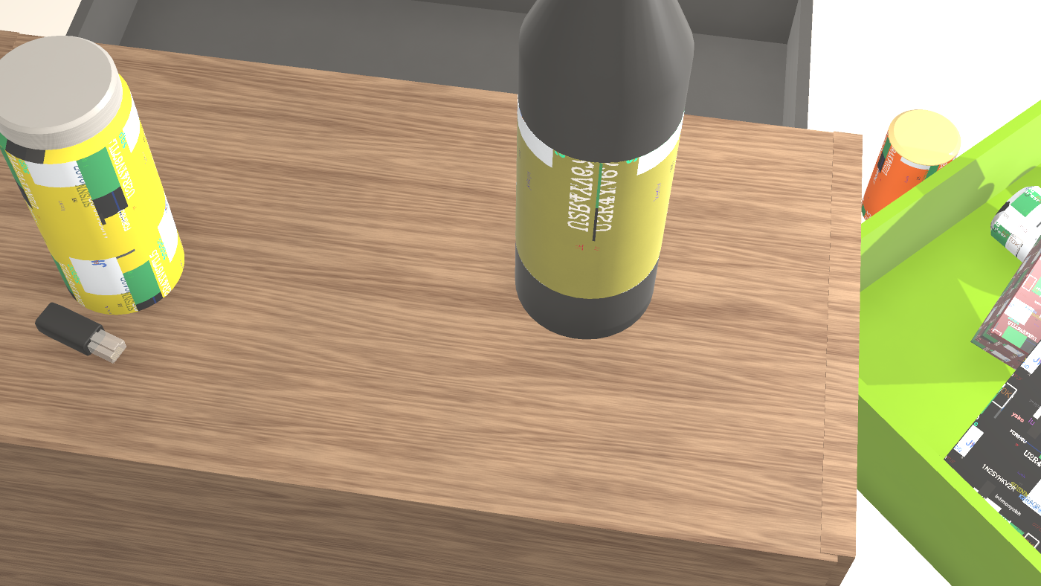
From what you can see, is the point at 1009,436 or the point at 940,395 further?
the point at 940,395

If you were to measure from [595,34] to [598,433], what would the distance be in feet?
0.74

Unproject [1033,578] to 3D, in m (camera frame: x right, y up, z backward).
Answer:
(0.388, -0.215, -1.038)

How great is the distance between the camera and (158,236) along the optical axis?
0.70 metres

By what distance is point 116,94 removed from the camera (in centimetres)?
62.4

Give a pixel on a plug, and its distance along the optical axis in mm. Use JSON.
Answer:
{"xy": [79, 332], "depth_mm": 715}

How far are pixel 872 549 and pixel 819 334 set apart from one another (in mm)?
492

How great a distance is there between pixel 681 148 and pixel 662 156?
0.19 metres

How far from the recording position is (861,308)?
4.238 ft

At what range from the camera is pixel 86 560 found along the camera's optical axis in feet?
2.69

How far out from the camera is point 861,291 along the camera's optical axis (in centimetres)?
130.2

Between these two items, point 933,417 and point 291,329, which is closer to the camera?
point 291,329

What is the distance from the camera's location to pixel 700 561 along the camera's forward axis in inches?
27.04

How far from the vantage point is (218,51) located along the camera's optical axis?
95.5cm

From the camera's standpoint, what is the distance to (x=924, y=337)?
1.27 m

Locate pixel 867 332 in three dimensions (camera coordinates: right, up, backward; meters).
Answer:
(0.323, -0.036, -1.277)

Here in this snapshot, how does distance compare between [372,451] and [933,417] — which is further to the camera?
[933,417]
